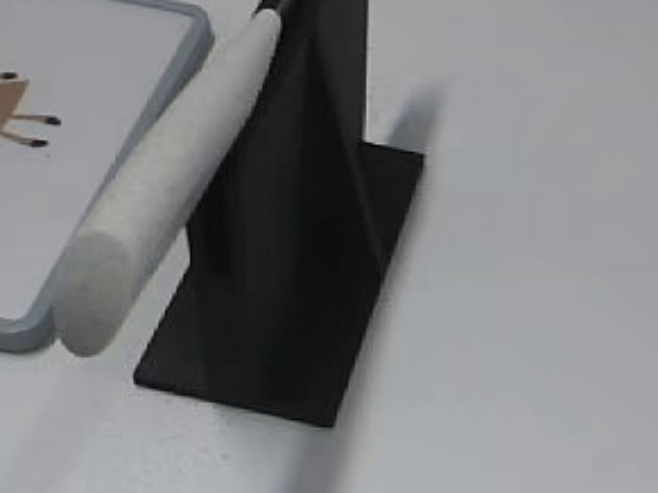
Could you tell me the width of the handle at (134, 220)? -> Close to 2.0 centimeters.
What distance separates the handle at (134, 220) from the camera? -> That's 26.9 centimeters.
